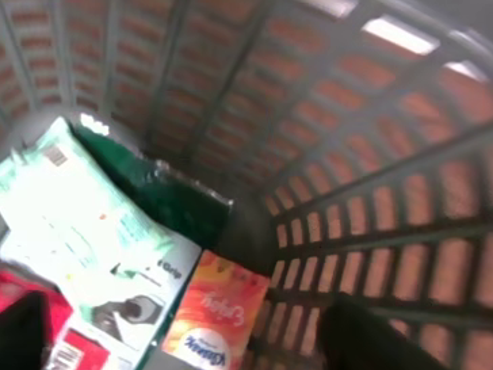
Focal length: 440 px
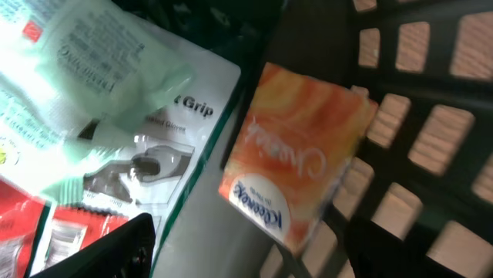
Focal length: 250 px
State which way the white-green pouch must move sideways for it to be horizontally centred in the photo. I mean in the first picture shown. right
